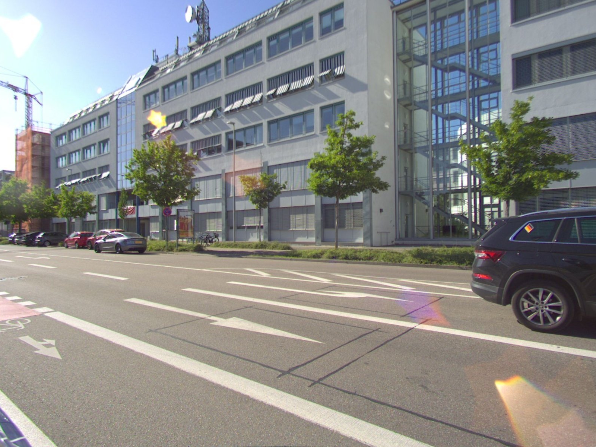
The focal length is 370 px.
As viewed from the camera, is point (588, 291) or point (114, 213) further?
point (114, 213)

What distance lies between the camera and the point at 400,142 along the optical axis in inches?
1188

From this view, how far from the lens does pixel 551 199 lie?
2109cm

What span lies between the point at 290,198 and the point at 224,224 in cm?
805

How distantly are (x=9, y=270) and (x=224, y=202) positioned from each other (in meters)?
21.2

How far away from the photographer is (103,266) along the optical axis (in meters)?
15.7

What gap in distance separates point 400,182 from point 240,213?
46.4 feet

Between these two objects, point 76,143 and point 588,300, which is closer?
point 588,300

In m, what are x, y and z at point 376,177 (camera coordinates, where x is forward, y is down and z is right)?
(16.40, -1.93, 3.42)

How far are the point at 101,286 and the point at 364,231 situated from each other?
61.5 ft

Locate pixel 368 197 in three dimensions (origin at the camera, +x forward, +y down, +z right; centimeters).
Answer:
(2555, -168, 481)

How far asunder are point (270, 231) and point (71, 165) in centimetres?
4342

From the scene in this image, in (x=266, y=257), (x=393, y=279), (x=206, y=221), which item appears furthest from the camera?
(x=206, y=221)

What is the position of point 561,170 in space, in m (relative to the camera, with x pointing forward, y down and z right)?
(16.30, -2.21, 11.20)

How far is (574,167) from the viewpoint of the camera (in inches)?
746

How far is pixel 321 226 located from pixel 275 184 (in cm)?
467

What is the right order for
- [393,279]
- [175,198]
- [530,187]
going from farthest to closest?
[175,198], [530,187], [393,279]

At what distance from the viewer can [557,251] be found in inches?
199

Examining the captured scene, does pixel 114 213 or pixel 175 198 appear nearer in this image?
pixel 175 198

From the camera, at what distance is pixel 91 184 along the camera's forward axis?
52325 mm

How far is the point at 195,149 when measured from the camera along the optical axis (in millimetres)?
37743

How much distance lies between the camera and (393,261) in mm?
16083

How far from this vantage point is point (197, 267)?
14478 mm
